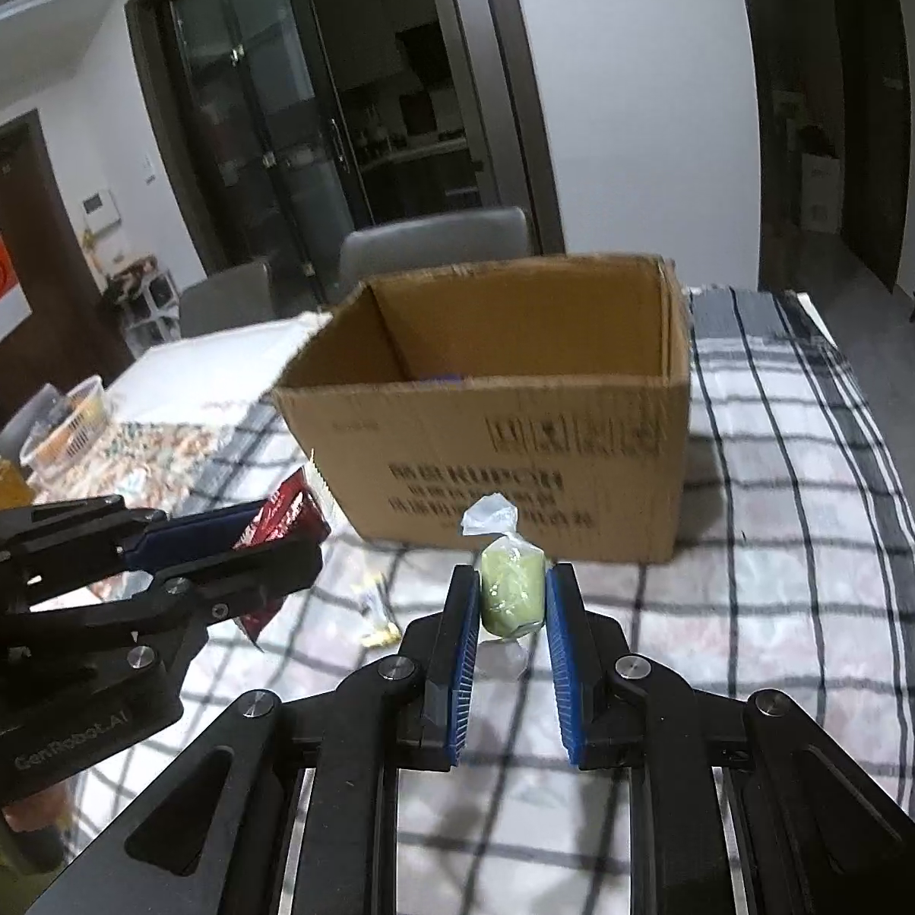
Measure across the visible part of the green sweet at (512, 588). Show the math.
True span ≈ 2.7 cm
Endpoints: (512, 540), (512, 637)
Span in the image = 637 - 540 = 97 px
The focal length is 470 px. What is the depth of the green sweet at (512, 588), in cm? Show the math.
Depth = focal length · true span / span in the image = 470 · 2.7 / 97 = 13.1 cm
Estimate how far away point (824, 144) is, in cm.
215.0
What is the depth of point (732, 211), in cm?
110.4
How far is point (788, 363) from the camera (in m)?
0.424
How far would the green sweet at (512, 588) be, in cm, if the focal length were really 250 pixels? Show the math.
Depth = focal length · true span / span in the image = 250 · 2.7 / 97 = 7.0 cm
